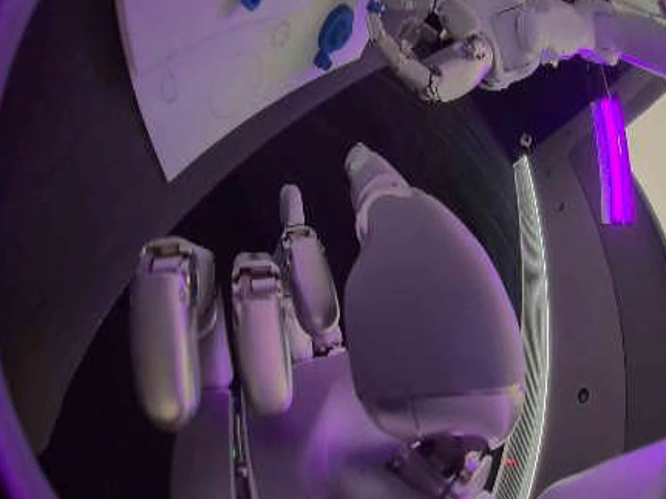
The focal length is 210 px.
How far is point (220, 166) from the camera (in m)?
0.253
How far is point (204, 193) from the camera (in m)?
0.252
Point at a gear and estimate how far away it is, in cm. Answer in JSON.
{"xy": [336, 27], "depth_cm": 21.7}
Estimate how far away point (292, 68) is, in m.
0.231
